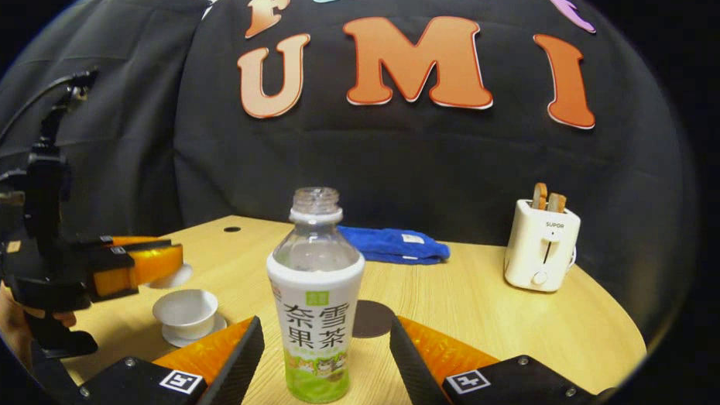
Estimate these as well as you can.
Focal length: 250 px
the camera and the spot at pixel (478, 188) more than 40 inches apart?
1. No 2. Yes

1

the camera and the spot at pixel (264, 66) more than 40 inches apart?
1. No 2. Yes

1

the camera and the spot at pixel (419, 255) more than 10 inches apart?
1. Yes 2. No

1

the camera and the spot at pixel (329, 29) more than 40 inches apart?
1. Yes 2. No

2

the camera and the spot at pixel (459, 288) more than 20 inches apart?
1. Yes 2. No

2

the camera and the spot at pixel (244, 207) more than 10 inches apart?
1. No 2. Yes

2

